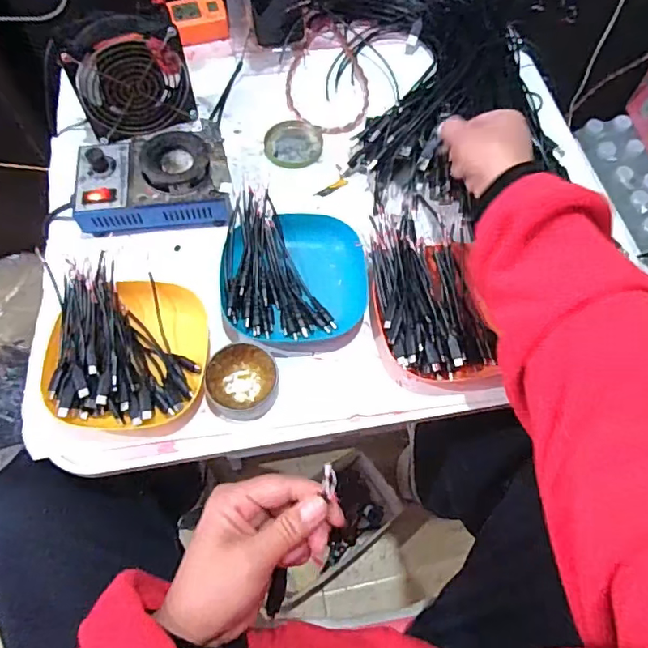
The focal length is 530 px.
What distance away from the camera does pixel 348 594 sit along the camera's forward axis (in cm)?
86.5

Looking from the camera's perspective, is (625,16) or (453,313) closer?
(453,313)

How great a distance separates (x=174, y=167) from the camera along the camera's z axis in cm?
53.0

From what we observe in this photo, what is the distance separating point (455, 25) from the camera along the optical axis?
66.2 centimetres

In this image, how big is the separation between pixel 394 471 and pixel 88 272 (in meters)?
0.631

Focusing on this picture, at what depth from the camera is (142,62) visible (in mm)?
559

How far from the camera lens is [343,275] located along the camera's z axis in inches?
20.71

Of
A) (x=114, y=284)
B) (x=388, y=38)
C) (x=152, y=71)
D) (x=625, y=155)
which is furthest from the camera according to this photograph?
(x=625, y=155)

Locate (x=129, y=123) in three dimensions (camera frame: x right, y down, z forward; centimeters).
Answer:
(-21.9, -22.5, 59.5)

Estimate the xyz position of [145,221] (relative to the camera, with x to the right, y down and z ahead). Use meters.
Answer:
(-0.182, -0.105, 0.542)

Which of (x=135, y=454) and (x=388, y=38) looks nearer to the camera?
(x=135, y=454)

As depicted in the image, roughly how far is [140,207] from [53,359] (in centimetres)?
17.0

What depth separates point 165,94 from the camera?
0.586 m

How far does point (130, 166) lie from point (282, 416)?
0.974 feet

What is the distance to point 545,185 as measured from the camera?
39.4cm

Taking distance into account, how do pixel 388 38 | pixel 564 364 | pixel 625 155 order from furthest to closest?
1. pixel 625 155
2. pixel 388 38
3. pixel 564 364

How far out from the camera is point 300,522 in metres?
0.336

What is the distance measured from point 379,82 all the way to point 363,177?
0.473ft

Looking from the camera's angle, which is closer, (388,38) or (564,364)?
(564,364)

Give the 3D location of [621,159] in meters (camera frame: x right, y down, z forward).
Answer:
(0.559, -0.309, 0.996)

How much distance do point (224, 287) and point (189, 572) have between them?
25.3 cm

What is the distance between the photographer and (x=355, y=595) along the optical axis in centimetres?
86.5

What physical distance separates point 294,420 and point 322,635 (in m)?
0.174
